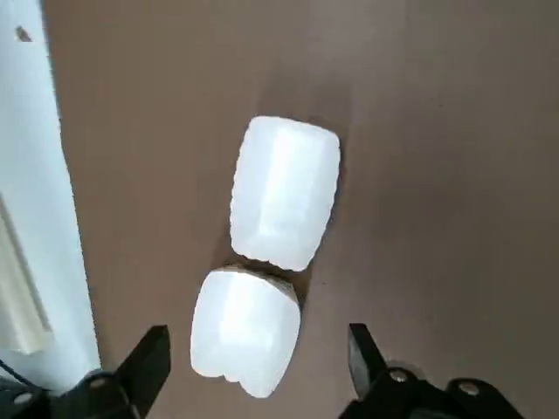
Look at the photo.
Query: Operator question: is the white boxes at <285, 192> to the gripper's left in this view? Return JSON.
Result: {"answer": false}
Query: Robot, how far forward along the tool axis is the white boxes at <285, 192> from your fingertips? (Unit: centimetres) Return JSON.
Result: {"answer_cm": 13.5}
